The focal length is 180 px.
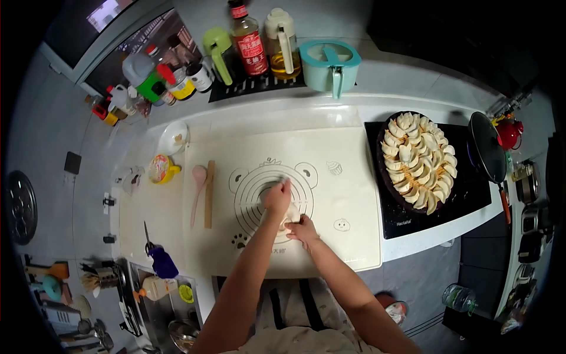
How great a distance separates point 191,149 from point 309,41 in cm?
58.9

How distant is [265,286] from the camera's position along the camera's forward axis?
2.148 ft

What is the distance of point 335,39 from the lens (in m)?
0.359

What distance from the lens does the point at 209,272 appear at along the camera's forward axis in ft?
1.823

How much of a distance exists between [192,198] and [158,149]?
30.1cm

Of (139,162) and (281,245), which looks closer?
(281,245)

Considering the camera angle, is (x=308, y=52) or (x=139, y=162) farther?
(x=139, y=162)

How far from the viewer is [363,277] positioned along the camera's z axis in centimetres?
125.0

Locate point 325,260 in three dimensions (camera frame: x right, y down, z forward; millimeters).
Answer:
(102, 197, 399)

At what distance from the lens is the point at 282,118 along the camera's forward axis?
667 millimetres

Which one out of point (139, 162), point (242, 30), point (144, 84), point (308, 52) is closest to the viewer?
point (242, 30)

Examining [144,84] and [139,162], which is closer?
[144,84]

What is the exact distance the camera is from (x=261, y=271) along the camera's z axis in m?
0.346

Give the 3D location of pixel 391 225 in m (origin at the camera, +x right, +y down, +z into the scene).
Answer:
(0.370, 0.161, 0.525)

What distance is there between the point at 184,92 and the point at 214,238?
1.752 ft

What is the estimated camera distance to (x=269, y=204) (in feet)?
1.677

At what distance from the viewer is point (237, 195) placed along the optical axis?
0.616 meters

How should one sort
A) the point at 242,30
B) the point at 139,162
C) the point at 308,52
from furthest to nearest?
the point at 139,162 → the point at 308,52 → the point at 242,30

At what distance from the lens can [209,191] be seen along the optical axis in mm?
607

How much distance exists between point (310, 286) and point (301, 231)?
264 millimetres

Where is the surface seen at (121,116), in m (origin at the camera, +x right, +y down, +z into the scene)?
(-0.808, -0.309, 0.594)

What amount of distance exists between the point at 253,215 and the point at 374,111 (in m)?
0.601

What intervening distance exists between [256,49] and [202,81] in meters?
0.268
